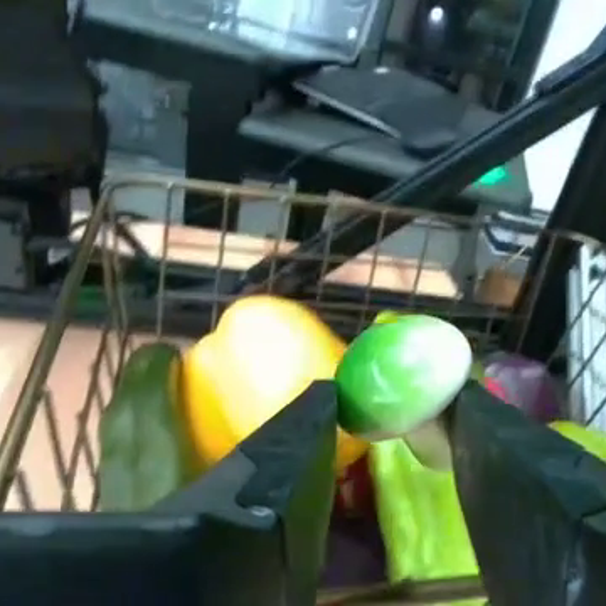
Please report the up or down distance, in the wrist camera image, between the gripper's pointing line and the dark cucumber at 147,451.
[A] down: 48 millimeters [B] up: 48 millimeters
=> [A] down: 48 millimeters
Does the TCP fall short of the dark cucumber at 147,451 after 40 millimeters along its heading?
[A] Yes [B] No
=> [A] Yes
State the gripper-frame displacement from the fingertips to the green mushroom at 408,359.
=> Right: 1 millimeter, up: 10 millimeters and back: 0 millimeters
